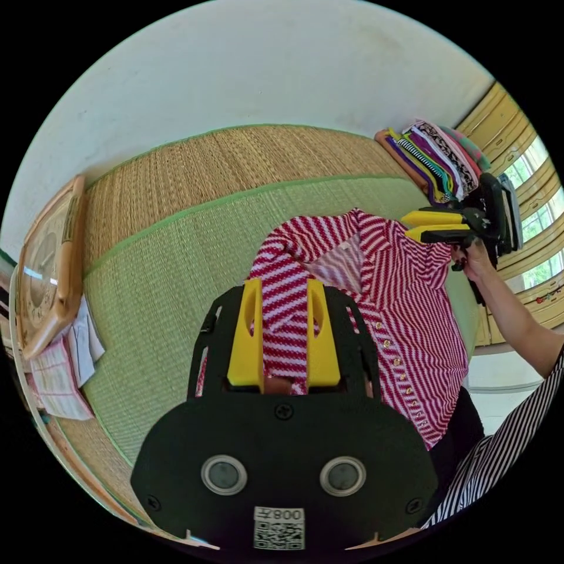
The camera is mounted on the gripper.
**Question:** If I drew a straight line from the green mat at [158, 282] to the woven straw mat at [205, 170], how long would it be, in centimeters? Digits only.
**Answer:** 22.6

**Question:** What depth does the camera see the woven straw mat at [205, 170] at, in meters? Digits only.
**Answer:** 0.250

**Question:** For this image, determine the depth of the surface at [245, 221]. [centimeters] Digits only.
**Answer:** 24.4

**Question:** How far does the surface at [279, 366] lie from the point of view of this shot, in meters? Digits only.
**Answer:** 0.200

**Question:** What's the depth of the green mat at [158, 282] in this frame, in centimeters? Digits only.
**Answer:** 19.0

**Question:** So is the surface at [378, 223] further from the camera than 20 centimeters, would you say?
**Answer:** yes

